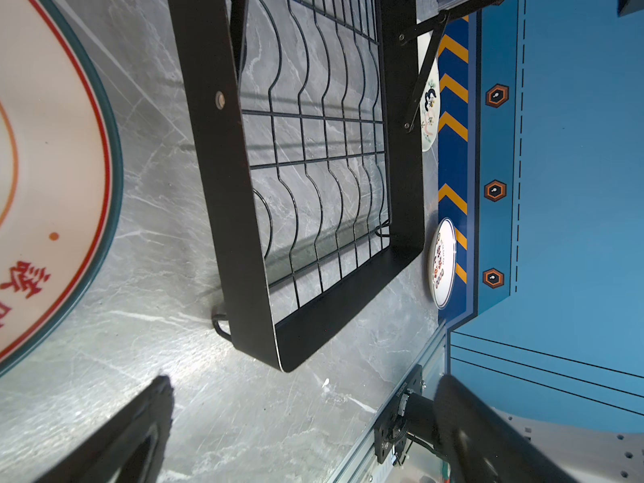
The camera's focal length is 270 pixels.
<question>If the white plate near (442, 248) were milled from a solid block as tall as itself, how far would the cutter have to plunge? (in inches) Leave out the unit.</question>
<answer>0.5</answer>
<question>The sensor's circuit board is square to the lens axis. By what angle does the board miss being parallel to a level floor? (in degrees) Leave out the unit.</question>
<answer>52</answer>
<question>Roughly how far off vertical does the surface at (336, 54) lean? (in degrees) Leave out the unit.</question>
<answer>89</answer>
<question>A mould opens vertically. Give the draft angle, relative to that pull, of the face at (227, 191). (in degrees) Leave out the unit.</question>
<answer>1</answer>
